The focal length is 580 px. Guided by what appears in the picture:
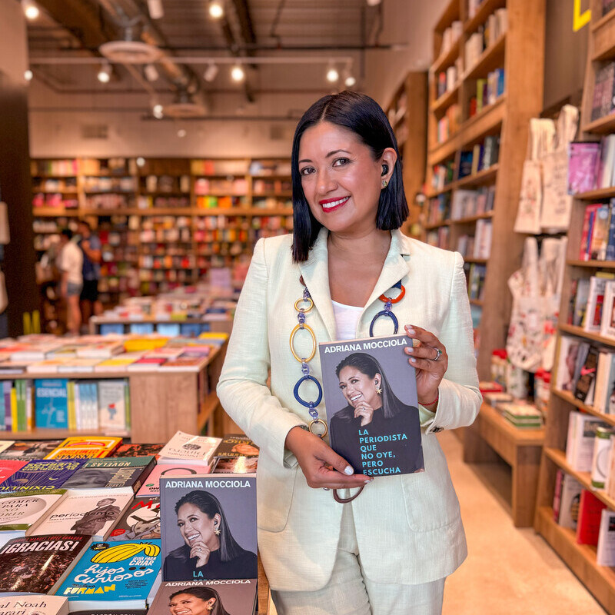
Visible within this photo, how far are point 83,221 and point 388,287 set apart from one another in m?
9.69

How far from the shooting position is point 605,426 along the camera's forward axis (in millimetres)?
2842

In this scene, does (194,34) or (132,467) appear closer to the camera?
(132,467)

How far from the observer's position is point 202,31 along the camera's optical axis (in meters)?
10.9

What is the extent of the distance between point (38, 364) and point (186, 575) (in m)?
2.58

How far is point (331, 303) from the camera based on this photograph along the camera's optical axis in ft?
4.27

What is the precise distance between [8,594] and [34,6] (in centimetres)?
656

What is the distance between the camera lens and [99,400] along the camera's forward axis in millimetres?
3301

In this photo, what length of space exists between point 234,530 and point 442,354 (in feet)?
1.73

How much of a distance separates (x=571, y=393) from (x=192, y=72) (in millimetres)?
9796

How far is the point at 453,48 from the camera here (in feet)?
17.6

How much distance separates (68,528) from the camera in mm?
1372

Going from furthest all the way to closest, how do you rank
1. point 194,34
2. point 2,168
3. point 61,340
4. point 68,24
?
point 194,34, point 68,24, point 2,168, point 61,340

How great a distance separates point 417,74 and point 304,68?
5847 mm

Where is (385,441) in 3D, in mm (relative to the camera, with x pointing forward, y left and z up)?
(1127, -151, -259)

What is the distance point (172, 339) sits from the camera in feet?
13.5

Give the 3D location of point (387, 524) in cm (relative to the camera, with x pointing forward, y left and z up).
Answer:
(124, -17, -46)

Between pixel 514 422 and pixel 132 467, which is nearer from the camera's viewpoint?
pixel 132 467

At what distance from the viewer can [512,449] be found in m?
3.49

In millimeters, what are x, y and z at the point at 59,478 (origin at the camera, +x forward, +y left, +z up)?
(1641, 697, -481)

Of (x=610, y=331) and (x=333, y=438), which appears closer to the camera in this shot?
(x=333, y=438)

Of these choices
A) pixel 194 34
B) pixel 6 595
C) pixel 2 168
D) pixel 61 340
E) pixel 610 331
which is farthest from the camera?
pixel 194 34

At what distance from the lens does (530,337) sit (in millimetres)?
3791
